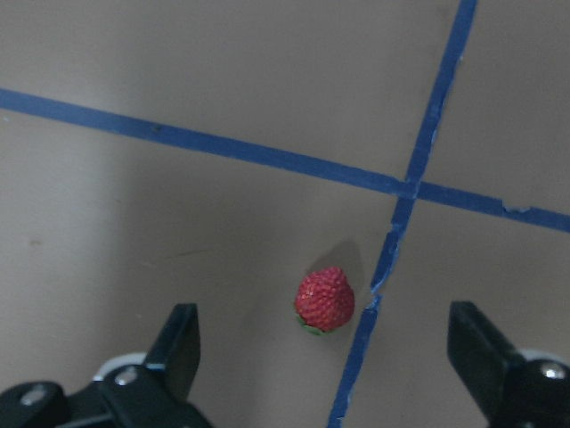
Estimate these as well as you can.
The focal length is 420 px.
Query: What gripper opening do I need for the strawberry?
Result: 3.1 centimetres
